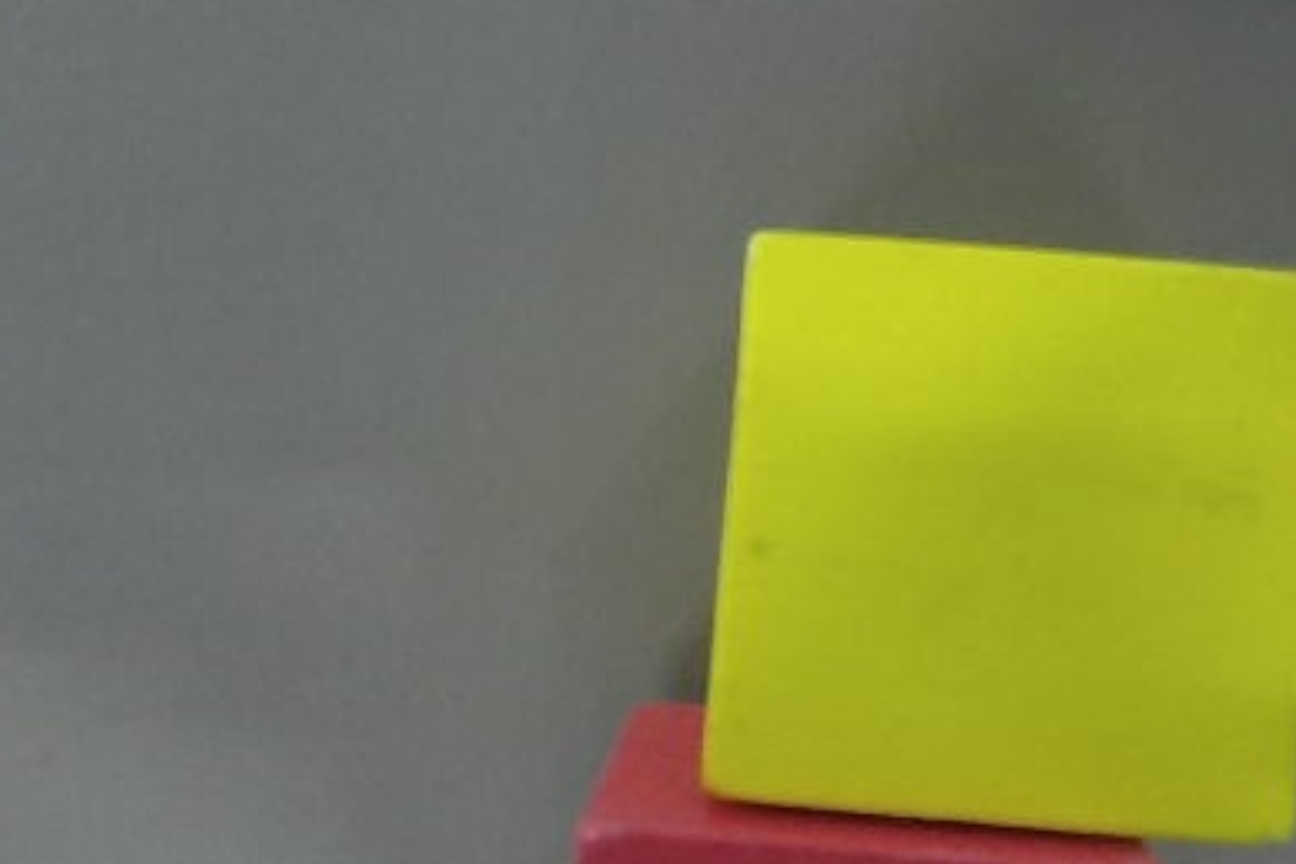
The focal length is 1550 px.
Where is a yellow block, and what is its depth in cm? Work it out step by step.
Location: (1029, 470)
Edges: (997, 820), (1046, 253)
Apparent size = √((1046 − 997)² + (820 − 253)²) = 569 px
Actual size ≈ 5.0 cm
Depth = focal length × actual size / apparent size = 1550 × 5.0 / 569 = 13.6 cm
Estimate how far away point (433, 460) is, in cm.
18.8
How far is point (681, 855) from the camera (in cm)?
13.2
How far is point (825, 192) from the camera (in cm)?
18.7
